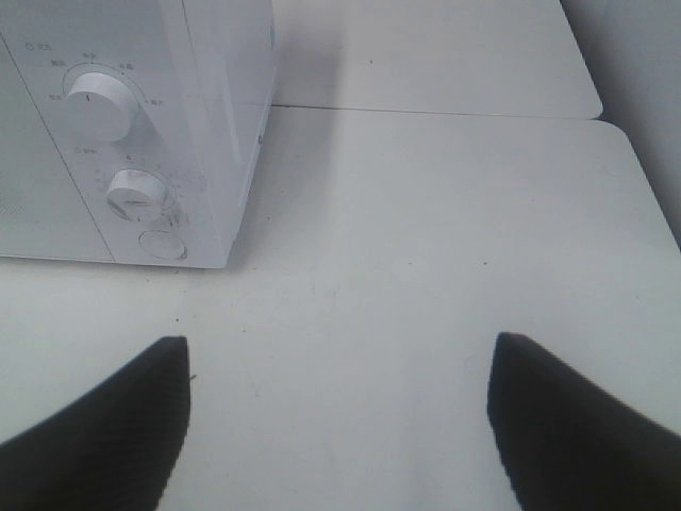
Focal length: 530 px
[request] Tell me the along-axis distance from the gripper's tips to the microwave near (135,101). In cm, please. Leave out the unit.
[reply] 22
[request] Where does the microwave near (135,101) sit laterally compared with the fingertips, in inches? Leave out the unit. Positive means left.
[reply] +5
